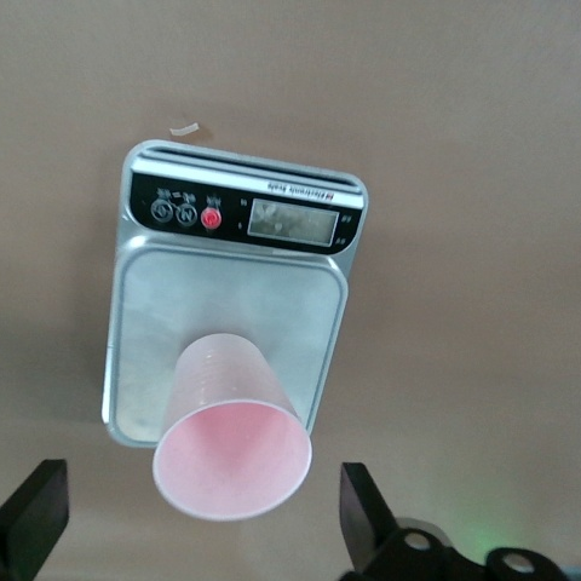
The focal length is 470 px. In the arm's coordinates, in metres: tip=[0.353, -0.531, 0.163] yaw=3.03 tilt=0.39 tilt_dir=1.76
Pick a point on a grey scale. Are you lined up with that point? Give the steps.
Grey scale: at (229, 309)
Going straight down, the gripper lands at: (189, 300)
Gap right in the image ≈ 0.024 m
Gap up in the image ≈ -0.008 m
Image right, in the arm's axes = (cos(yaw), sin(yaw)) = (cos(3.03), sin(3.03)) = (-0.994, 0.111)
Image up, in the arm's axes = (-sin(yaw), cos(yaw)) = (-0.111, -0.994)
Move = gap right × image right + gap up × image up = 0.024 × (-0.994, 0.111) + (-0.008) × (-0.111, -0.994) = (-0.023, 0.011) m
Target = tip + move = (0.353, -0.531) + (-0.023, 0.011) = (0.330, -0.520) m
Length of the move = √((-0.023)² + 0.011²) = 0.025 m
Lined up (within 0.02 m)? 0.025 ≥ 0.02, so no
